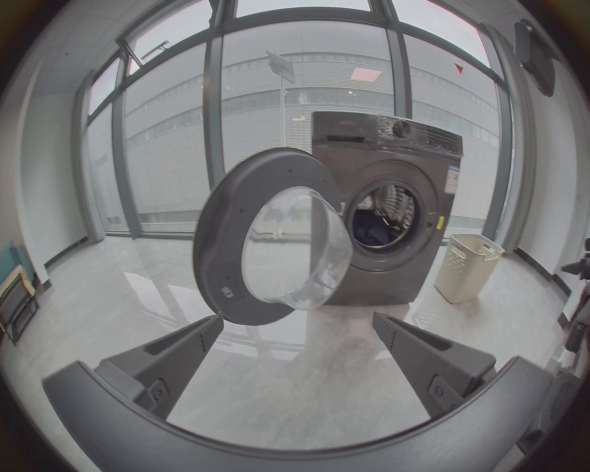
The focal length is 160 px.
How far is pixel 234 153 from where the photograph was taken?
118.9cm

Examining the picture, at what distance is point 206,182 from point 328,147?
124.5 centimetres

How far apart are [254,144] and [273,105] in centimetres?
34.4

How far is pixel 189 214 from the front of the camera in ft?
4.799

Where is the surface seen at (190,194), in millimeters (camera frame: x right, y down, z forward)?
(-1010, -399, 1364)

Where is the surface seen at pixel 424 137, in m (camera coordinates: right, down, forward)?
(0.431, -0.328, 0.385)

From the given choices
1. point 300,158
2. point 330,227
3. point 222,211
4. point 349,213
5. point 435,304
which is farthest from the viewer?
point 435,304

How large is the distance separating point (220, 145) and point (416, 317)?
5.787 ft

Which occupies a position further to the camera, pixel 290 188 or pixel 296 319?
pixel 296 319

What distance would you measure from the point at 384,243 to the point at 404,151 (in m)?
0.408

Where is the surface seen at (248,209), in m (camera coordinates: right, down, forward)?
(-0.077, -0.044, 0.261)

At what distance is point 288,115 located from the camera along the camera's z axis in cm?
102.8

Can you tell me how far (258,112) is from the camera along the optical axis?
3.389 feet

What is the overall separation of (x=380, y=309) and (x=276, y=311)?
2.003 feet

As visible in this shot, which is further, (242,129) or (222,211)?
(242,129)

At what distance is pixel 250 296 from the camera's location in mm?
318

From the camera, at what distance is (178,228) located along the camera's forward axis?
1.551m

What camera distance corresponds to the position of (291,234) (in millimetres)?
331

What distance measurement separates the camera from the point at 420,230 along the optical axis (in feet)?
1.753

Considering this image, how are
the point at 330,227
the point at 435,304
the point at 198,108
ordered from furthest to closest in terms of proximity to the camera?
1. the point at 198,108
2. the point at 435,304
3. the point at 330,227

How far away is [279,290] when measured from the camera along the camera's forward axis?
33.1 cm

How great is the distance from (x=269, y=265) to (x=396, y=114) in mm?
1419

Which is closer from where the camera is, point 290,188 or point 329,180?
point 290,188
